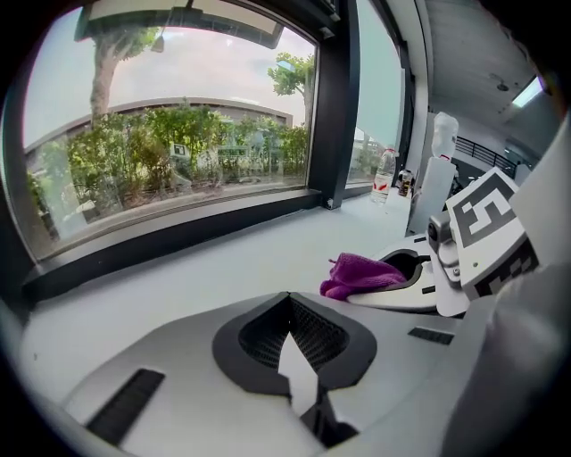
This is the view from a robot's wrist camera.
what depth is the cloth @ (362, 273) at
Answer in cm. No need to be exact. 13cm
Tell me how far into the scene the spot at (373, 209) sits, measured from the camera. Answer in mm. 534mm
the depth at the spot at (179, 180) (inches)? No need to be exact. 10in
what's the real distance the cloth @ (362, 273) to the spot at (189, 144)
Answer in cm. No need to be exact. 39cm
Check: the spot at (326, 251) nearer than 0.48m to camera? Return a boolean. true
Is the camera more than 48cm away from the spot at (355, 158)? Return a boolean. true
